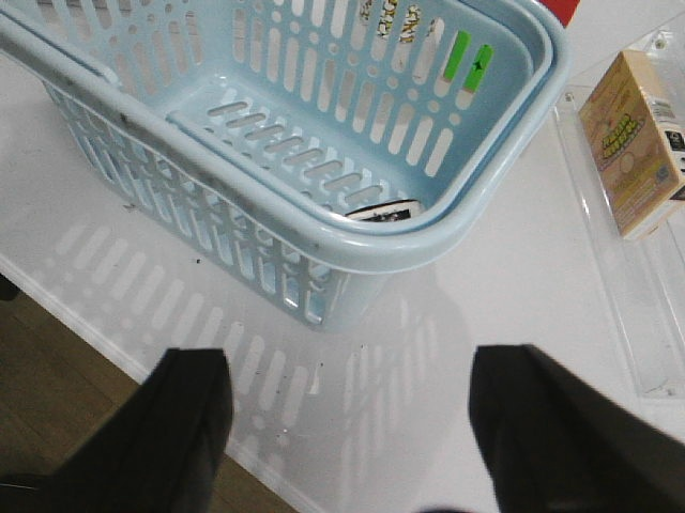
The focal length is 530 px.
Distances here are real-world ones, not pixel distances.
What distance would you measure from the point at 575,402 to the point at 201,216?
296 mm

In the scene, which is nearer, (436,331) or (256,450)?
(256,450)

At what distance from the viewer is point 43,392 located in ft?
3.605

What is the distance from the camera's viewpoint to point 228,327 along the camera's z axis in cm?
38.8

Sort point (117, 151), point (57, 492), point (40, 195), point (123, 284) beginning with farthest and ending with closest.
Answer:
point (40, 195) > point (123, 284) > point (117, 151) > point (57, 492)

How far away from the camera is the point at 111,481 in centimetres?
7.3

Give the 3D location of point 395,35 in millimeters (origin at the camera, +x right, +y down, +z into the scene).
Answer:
(41, -150, 382)

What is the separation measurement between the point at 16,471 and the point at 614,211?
1120 millimetres

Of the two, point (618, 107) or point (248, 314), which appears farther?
point (618, 107)

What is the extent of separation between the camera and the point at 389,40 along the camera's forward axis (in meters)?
0.387

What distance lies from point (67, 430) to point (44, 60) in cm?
101.7

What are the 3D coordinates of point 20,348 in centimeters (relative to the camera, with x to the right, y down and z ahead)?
(-68.1, 22.5, 113.9)

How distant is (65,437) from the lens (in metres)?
1.059

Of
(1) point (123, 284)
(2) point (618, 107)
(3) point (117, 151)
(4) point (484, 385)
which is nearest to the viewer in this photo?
(4) point (484, 385)

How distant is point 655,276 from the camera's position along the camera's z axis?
1.522ft

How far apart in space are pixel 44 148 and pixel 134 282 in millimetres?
154

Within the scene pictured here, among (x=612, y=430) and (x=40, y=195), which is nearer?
(x=612, y=430)

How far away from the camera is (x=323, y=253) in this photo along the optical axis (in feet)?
0.740

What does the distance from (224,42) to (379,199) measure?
7.92 inches

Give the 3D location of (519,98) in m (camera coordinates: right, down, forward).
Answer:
(0.097, -0.078, 0.284)

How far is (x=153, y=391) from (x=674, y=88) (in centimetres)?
52.8

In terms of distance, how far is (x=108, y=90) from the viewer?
245mm

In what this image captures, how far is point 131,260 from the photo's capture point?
406 mm
